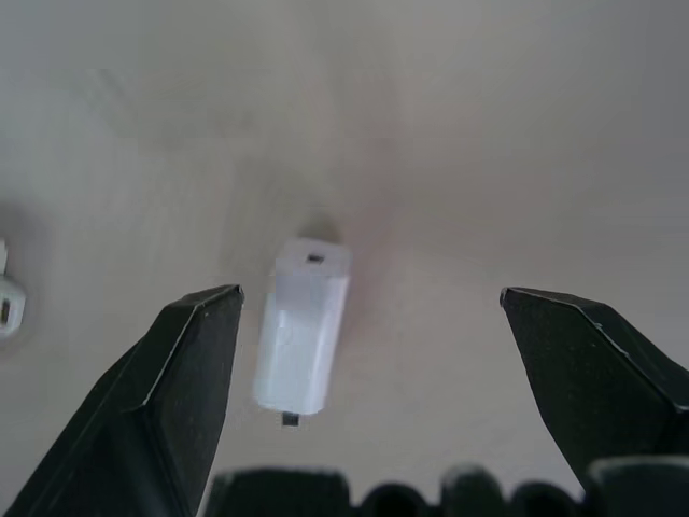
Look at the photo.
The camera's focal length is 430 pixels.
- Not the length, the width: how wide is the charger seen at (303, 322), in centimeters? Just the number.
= 2.4
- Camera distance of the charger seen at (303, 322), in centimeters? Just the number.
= 12.8
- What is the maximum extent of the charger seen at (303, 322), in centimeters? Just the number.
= 5.8
